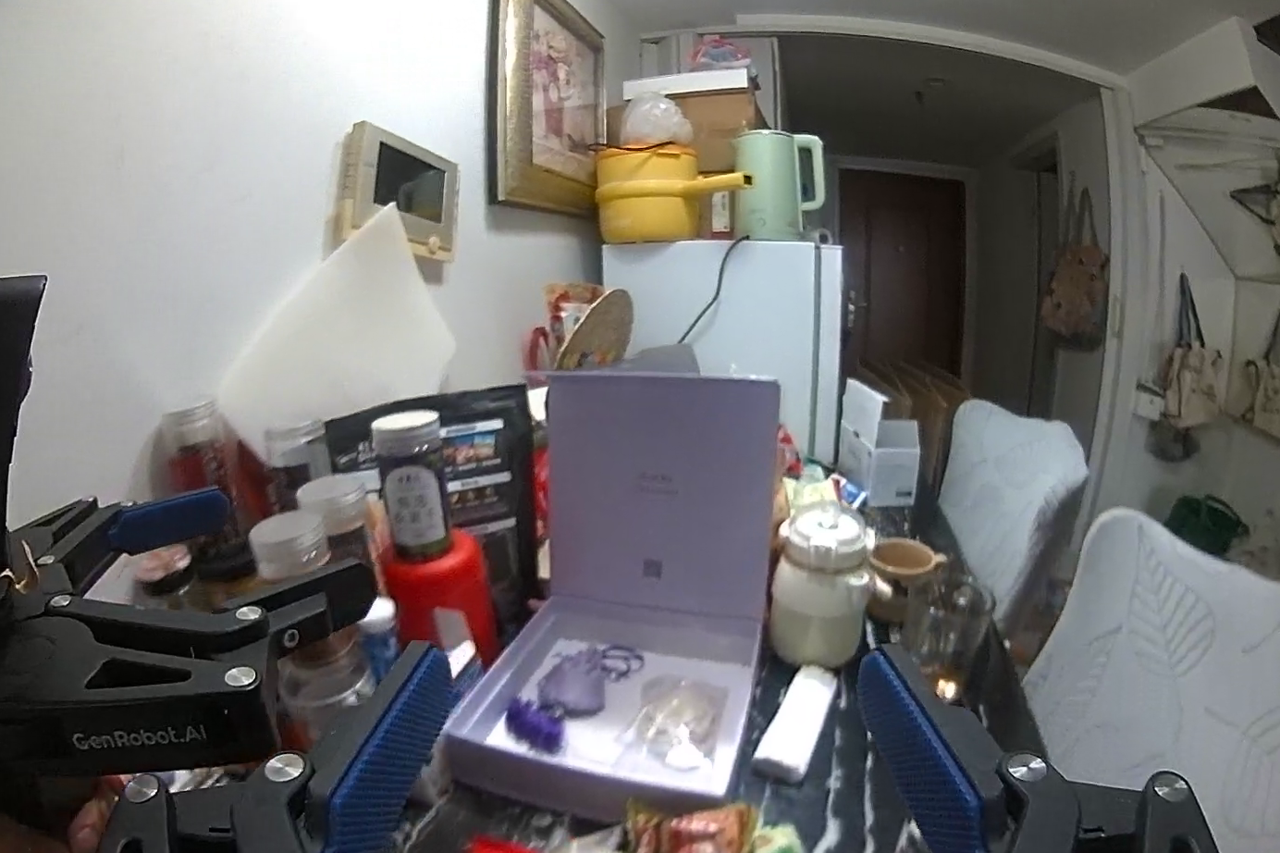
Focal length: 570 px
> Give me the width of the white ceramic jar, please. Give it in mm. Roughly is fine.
Approx. 94 mm.
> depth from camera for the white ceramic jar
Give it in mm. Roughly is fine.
Approx. 503 mm.
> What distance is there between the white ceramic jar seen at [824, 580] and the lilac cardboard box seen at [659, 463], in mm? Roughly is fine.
Approx. 188 mm.
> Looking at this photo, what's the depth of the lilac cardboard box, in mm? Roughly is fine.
Approx. 531 mm.
